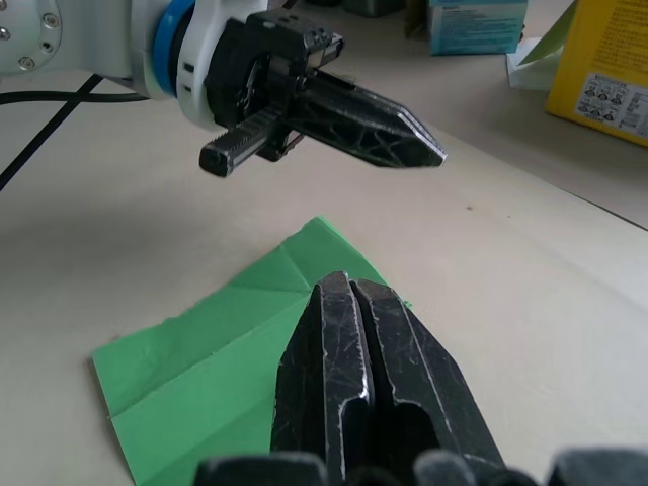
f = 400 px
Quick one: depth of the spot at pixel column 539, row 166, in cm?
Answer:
27.5 centimeters
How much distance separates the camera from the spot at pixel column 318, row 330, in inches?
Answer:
2.7 inches
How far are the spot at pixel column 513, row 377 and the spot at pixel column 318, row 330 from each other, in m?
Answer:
0.139 meters
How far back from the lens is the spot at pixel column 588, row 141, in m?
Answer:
0.291 meters
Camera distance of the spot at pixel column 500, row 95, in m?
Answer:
0.351 meters
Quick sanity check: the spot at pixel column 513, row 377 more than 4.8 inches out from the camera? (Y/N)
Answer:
Y
